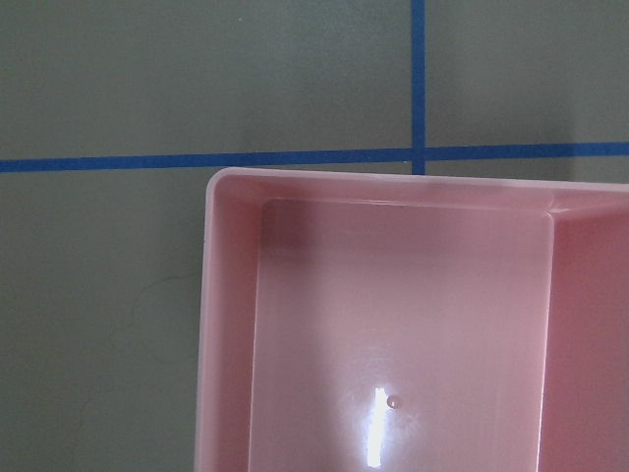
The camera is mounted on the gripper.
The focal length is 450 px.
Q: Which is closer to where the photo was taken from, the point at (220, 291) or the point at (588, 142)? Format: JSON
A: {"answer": "point at (220, 291)"}
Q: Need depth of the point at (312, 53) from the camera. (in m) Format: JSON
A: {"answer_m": 0.352}
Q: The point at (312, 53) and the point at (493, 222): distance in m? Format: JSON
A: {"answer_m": 0.189}
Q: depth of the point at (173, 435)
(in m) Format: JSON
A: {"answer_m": 0.371}
